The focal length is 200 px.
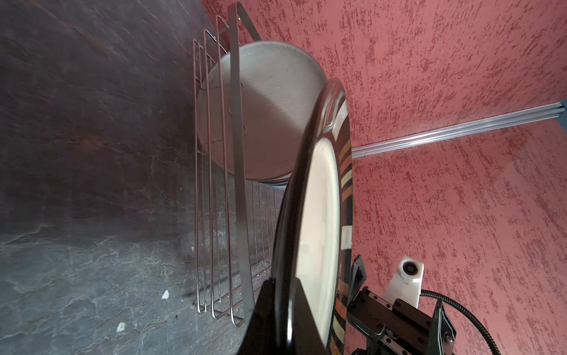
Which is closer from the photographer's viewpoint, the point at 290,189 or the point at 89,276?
the point at 290,189

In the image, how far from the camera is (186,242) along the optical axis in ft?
0.889

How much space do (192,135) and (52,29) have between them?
6.41 inches

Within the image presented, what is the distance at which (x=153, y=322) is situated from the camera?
0.213m

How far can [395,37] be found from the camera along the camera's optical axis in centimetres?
47.5

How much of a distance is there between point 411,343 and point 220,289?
277 millimetres

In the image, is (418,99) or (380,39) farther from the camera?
(418,99)

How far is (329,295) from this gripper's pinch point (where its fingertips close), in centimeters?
13.3

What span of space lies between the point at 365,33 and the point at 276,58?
0.293m

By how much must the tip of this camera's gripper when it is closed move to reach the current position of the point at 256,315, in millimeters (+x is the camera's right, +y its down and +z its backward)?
(-8, -4, 23)

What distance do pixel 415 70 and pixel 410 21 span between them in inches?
5.78

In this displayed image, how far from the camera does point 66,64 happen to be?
177mm

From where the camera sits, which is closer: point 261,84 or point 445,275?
point 261,84

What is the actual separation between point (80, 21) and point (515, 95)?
1.060 m

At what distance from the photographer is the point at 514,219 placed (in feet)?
2.110

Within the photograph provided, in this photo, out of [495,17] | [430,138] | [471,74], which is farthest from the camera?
[430,138]

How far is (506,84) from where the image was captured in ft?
1.979

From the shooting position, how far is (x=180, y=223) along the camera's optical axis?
0.874 feet

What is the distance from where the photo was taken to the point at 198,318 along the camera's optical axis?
27.0cm

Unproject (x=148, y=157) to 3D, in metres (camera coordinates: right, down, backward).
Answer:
(-0.158, -0.021, -0.238)

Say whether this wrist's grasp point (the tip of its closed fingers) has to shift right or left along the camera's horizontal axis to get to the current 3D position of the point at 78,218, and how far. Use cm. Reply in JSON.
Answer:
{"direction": "left", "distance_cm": 17.2}

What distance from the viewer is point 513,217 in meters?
0.645

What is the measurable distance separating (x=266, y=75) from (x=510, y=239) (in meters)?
0.880

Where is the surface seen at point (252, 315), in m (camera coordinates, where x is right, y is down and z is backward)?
(-0.010, 0.047, -0.071)

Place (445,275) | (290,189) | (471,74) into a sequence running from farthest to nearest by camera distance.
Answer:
(445,275), (471,74), (290,189)

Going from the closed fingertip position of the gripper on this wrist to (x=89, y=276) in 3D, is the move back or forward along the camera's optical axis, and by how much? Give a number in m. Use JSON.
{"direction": "forward", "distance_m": 0.076}

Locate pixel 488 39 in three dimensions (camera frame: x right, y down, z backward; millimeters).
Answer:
(500, -308, -479)
